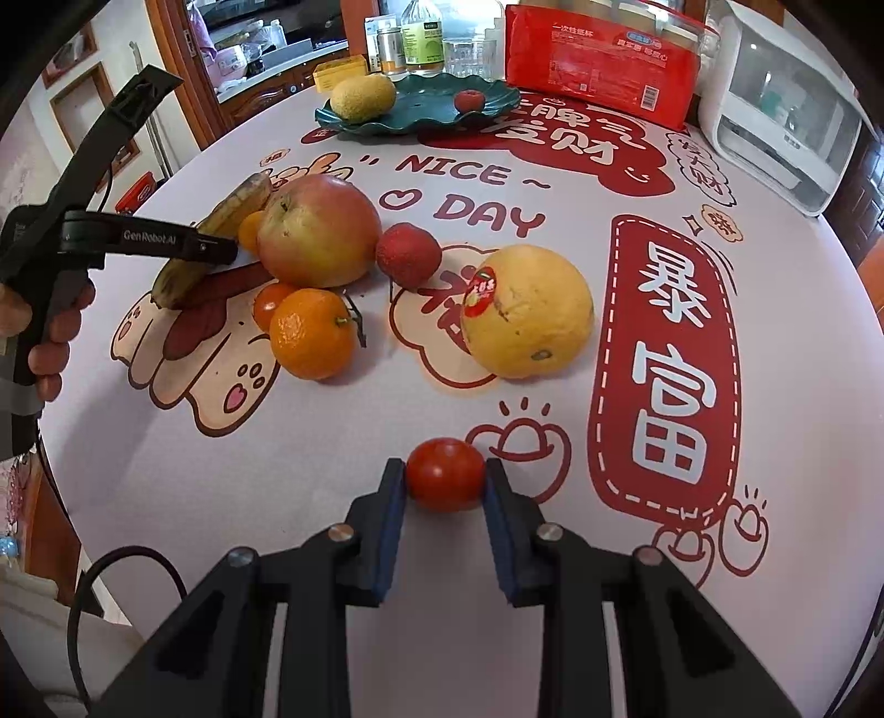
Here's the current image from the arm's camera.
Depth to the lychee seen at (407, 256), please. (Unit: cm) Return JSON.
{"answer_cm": 15.3}

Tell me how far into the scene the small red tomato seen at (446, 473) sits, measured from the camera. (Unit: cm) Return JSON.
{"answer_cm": 10.6}

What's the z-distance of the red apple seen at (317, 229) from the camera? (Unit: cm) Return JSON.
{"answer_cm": 13.5}

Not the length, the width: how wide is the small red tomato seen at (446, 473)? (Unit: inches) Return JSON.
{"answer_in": 1.0}

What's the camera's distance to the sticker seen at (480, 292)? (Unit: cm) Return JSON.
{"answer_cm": 11.9}

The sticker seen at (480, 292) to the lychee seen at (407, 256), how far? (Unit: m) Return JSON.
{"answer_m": 0.053}

